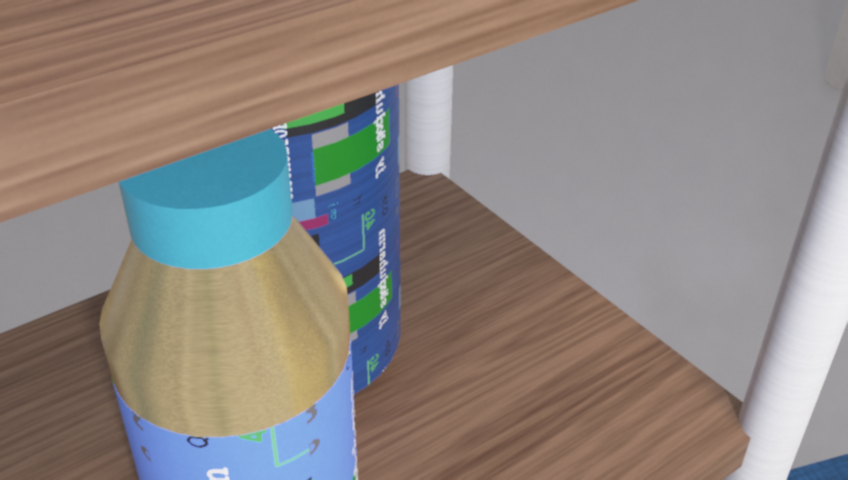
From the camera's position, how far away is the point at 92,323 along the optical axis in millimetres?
303

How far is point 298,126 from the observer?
0.696ft

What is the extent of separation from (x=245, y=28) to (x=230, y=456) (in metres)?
0.105

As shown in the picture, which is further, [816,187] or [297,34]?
[816,187]

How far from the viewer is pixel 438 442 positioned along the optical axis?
0.877 feet

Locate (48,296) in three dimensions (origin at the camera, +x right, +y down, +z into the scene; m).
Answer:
(-0.723, 0.109, 1.851)

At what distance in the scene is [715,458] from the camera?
26.4 cm

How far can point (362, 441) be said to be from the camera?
267mm

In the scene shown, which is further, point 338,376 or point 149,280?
point 338,376

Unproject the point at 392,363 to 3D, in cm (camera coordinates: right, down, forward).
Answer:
(-1.0, 3.7, 29.1)

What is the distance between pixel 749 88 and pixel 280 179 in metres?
2.537

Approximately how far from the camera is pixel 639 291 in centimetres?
188.0

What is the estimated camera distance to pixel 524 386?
0.284 metres

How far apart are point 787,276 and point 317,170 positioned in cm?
11.9

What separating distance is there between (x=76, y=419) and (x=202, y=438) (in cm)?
10.8

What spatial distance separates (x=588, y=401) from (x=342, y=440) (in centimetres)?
9.9

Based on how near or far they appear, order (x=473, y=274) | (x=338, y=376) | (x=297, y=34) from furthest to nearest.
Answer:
1. (x=473, y=274)
2. (x=338, y=376)
3. (x=297, y=34)

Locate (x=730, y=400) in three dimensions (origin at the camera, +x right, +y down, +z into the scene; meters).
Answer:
(0.089, 0.047, 0.281)

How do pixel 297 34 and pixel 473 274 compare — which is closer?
pixel 297 34

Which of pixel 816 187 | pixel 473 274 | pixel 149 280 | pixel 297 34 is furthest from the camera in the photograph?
pixel 473 274

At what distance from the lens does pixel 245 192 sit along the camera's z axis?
164 mm

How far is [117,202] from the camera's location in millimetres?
2093

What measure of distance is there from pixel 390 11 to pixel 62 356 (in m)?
0.217
